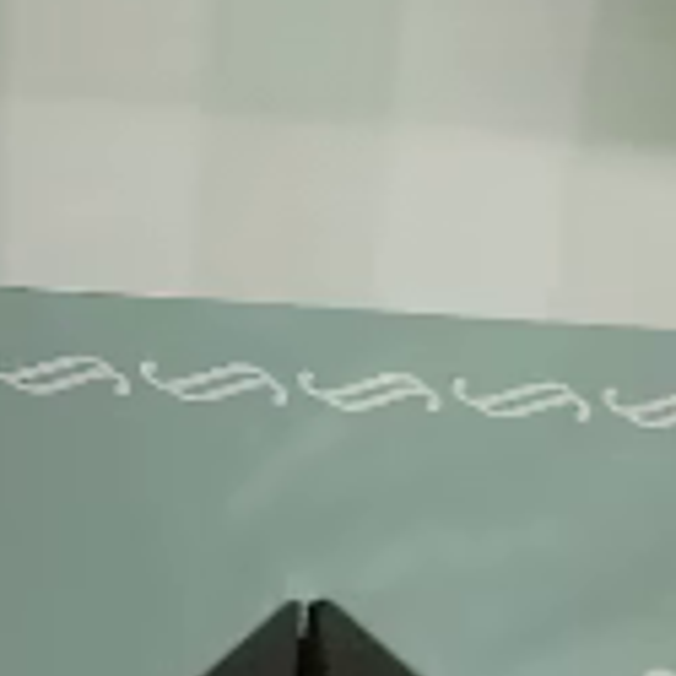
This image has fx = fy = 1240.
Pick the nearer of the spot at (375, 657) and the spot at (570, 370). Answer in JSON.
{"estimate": "spot at (375, 657)"}

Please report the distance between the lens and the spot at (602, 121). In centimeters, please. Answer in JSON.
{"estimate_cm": 28.5}

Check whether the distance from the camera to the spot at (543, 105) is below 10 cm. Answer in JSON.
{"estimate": false}

